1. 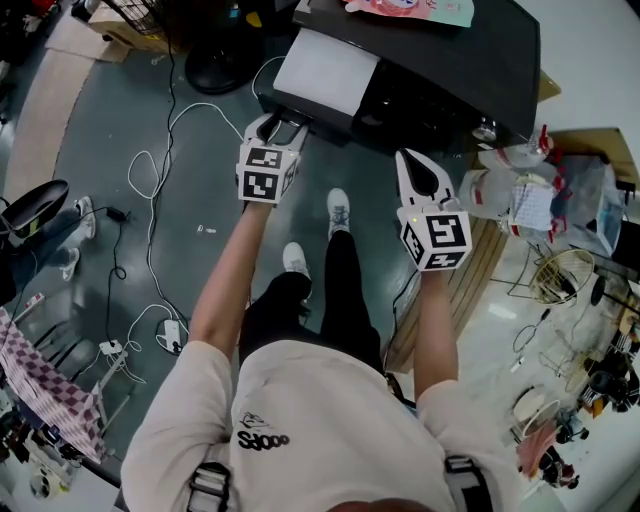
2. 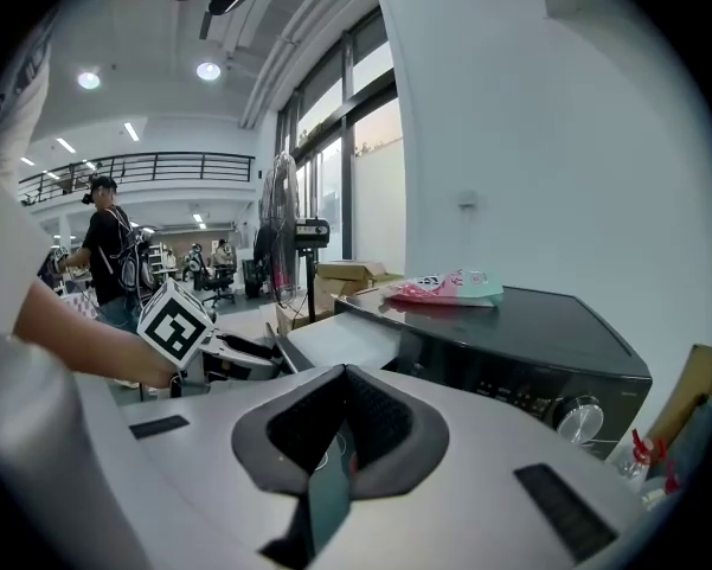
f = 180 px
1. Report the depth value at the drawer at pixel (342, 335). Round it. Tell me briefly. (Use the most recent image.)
About 0.3 m.
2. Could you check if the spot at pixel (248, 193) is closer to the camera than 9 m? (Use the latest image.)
Yes.
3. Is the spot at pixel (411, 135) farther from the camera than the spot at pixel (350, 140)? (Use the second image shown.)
No.
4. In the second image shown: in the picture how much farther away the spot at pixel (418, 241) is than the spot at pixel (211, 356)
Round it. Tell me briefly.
The spot at pixel (418, 241) is farther by 0.8 m.
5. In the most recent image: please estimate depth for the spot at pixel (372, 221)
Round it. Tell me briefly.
Close to 1.7 m.
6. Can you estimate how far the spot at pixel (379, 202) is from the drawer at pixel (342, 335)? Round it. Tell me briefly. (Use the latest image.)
Approximately 1.6 m.
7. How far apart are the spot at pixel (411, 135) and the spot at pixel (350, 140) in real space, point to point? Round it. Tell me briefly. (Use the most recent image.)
1.1 m
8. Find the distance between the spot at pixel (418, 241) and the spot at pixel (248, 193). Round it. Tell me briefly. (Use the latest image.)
About 4.6 m, straight-line.
